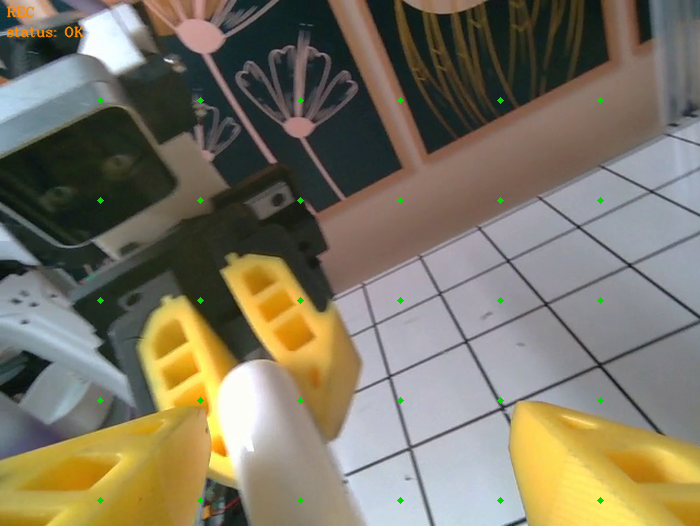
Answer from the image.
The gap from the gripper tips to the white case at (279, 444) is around 2.0cm.
